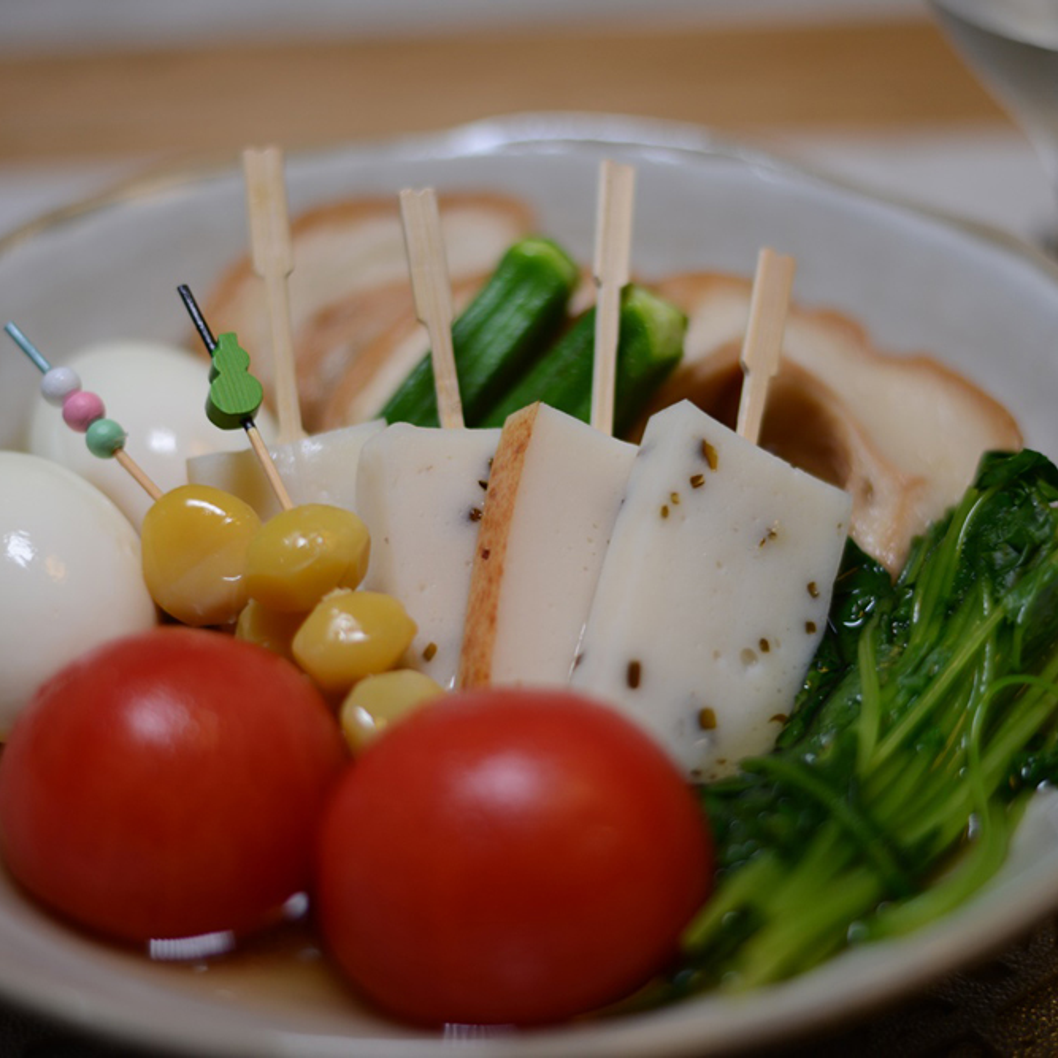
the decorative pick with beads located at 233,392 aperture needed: 0.9 cm
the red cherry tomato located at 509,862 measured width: 5.1 cm
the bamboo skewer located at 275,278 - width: 0.6 cm
